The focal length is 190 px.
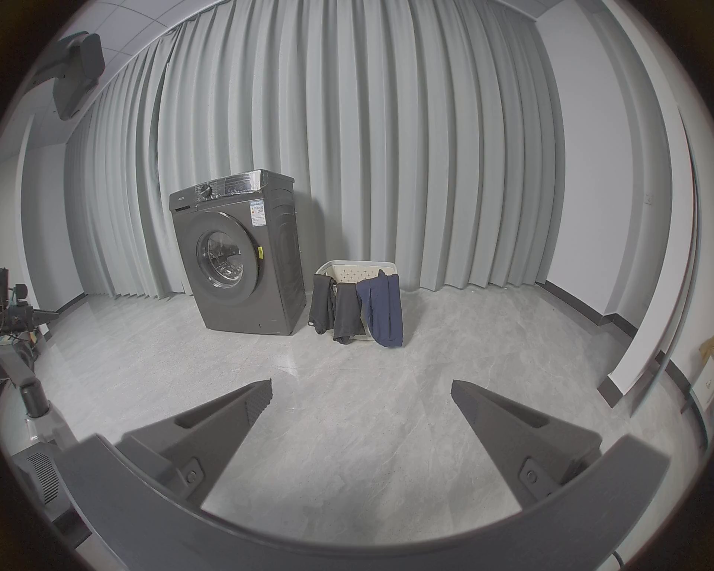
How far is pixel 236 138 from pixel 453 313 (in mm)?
1877

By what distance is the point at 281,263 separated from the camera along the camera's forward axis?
91.3 centimetres

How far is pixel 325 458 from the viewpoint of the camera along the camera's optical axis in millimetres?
462

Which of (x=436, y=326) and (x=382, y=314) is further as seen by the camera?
(x=436, y=326)

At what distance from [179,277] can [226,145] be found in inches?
47.31

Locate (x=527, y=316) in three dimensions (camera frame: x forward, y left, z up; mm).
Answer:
(1070, -1176, -222)

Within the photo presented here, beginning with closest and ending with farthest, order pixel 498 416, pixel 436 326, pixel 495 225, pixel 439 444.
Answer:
pixel 498 416
pixel 439 444
pixel 436 326
pixel 495 225

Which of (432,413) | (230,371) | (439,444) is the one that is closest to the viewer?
(439,444)

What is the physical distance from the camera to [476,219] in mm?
1250

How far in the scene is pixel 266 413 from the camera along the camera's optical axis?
59.0 centimetres

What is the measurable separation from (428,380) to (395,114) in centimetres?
154.3

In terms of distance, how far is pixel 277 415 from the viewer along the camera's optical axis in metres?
0.59

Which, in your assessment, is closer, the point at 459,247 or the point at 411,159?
the point at 411,159

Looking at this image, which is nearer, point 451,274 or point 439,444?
point 439,444

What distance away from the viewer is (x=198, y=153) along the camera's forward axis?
3.341 ft

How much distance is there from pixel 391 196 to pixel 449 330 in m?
0.91

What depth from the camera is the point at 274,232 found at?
0.82 metres

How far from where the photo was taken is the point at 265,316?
95.2 cm

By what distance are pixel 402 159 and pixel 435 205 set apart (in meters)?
0.38

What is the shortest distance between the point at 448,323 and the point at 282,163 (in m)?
1.48

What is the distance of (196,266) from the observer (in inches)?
32.37

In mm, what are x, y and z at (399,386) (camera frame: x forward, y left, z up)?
(713, -166, -406)

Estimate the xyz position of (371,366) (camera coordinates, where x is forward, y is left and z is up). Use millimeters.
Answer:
(819, -62, -362)
